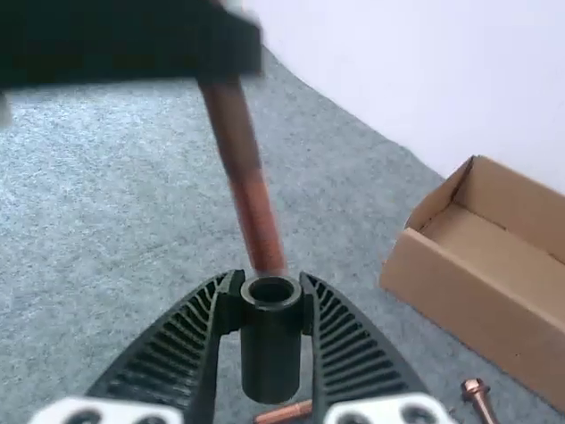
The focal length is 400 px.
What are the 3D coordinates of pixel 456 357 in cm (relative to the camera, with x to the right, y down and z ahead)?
(13.8, 11.6, 31.8)

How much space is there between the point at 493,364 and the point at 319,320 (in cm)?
28.0

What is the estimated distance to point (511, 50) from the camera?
408 millimetres

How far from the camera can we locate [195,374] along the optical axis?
0.285ft

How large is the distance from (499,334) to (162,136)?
387 mm

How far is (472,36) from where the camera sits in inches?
16.98

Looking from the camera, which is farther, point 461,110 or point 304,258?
point 461,110

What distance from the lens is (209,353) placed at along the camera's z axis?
0.095m

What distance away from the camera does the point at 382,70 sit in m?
0.534

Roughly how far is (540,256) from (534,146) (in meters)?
0.117

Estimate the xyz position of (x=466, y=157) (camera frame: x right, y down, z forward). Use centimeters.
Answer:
(22.4, -6.6, 48.5)

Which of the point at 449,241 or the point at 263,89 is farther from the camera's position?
the point at 263,89

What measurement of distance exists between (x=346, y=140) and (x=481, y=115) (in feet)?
0.535

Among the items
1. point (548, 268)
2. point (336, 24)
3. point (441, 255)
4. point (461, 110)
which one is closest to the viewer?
point (441, 255)

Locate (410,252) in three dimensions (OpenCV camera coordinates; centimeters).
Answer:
(10.2, 3.2, 31.9)

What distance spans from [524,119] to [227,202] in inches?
12.74

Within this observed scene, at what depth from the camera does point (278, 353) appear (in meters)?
0.125

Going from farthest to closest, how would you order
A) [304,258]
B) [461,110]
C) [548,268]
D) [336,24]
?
[336,24] > [461,110] > [548,268] > [304,258]

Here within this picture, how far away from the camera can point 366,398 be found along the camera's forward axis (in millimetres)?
80

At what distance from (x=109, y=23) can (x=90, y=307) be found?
0.834ft

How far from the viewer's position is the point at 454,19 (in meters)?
0.440

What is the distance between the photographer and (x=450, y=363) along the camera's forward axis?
12.31 inches

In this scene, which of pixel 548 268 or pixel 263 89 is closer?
pixel 548 268
